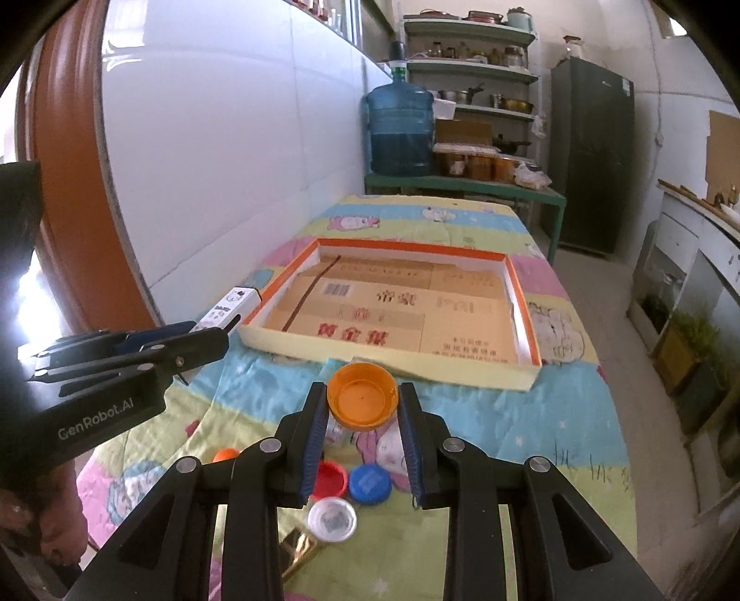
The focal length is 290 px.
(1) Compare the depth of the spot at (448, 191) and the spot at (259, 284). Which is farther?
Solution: spot at (448, 191)
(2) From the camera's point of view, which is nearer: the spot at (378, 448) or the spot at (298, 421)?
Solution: spot at (298, 421)
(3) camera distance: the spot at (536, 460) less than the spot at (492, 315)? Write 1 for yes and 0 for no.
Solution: 1
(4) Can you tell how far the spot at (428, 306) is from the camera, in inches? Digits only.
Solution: 12.9
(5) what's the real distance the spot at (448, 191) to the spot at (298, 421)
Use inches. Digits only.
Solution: 47.6
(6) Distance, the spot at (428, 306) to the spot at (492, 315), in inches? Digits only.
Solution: 3.0
